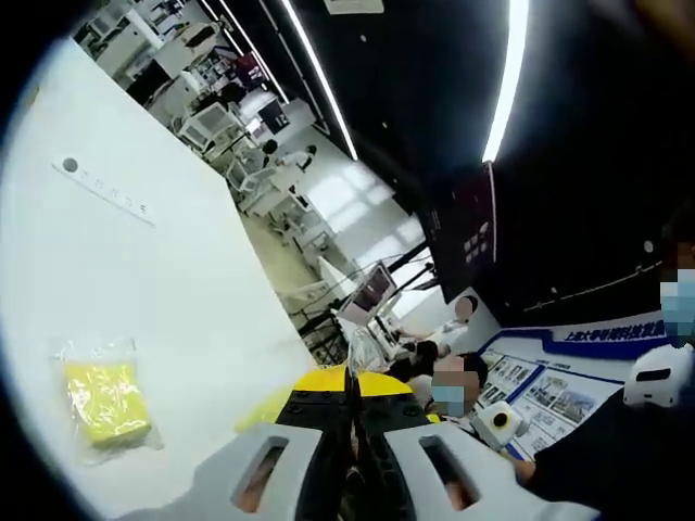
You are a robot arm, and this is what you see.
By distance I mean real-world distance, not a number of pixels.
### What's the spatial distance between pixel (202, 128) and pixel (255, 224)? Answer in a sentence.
They're about 2.05 m apart.

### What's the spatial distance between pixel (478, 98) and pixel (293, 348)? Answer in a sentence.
They're about 2.66 m apart.

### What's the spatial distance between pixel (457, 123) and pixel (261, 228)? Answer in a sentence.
They're about 3.47 m apart.

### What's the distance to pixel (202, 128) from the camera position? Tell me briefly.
1.77 m from the camera.

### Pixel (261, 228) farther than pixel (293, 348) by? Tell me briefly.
3.23 m farther.

